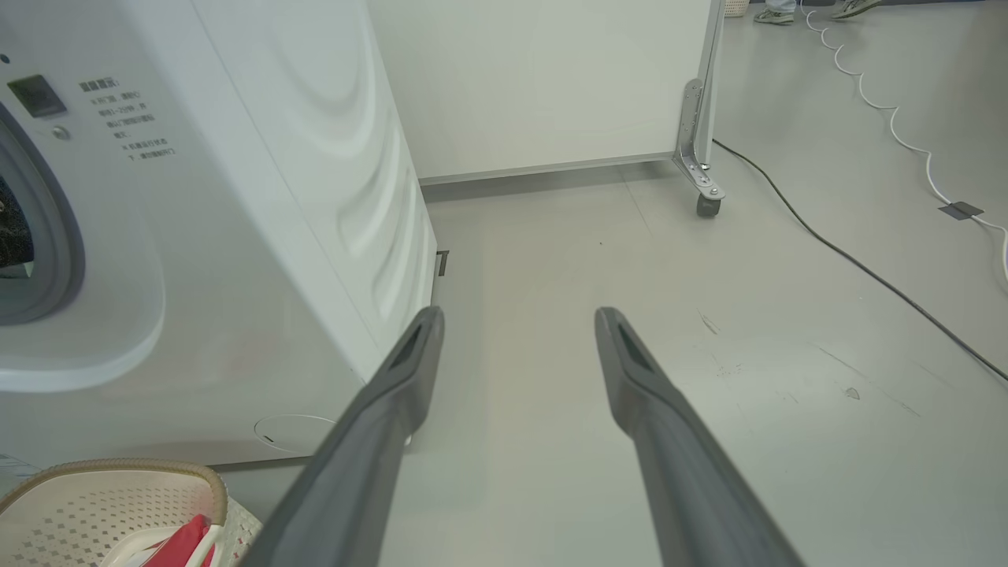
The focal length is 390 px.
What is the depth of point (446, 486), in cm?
45.3
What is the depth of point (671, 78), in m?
0.746
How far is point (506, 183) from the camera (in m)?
0.954
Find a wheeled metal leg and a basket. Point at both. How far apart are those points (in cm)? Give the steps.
Wheeled metal leg: pixel (709, 203), depth ≈ 76.0 cm
Basket: pixel (92, 510), depth ≈ 39.0 cm
Offset in the image plane ≈ 94.7 cm
Depth offset = 76.0 - 39.0 = 37.0 cm
Total distance = √(offset in the image plane² + depth offset²) = √(94.7² + 37.0²) = 101.7 cm
